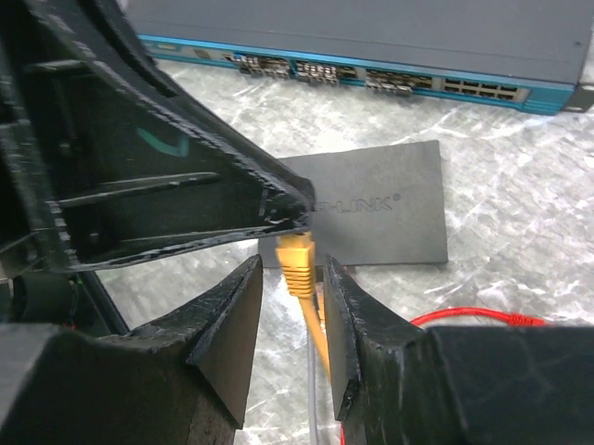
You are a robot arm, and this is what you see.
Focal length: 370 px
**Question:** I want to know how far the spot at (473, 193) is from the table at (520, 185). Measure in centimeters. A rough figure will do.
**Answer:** Roughly 4 centimeters in a straight line.

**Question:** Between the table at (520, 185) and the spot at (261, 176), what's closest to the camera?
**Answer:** The spot at (261, 176) is closer.

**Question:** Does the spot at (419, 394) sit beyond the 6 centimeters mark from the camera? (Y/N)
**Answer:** N

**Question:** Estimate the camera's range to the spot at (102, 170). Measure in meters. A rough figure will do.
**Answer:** The camera is 0.12 meters from the spot at (102, 170).

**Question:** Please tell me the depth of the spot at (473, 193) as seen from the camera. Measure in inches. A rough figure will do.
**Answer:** The camera is 12 inches from the spot at (473, 193).

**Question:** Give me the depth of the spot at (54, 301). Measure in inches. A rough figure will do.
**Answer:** Depth: 14 inches.

